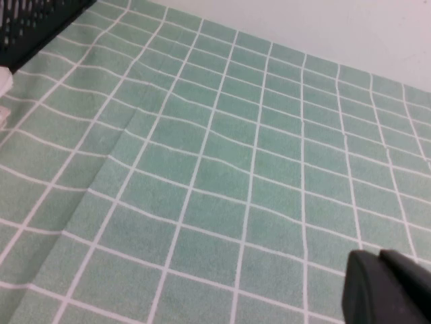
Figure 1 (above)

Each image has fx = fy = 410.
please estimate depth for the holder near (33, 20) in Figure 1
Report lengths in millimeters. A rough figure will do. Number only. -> 385
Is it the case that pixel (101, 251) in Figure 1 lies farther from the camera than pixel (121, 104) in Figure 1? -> No.
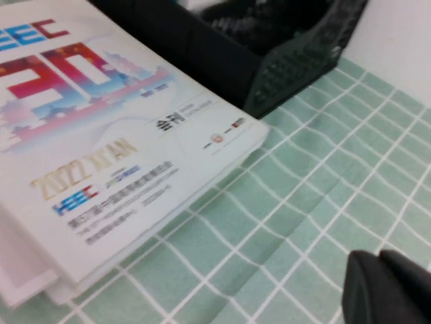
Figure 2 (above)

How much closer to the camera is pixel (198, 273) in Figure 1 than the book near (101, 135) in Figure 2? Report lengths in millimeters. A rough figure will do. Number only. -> 54
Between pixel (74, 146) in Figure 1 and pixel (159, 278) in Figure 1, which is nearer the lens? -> pixel (159, 278) in Figure 1
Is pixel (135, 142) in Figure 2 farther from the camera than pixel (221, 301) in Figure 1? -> Yes.
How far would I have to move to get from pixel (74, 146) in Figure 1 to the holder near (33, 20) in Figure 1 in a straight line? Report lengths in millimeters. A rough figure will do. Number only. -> 146
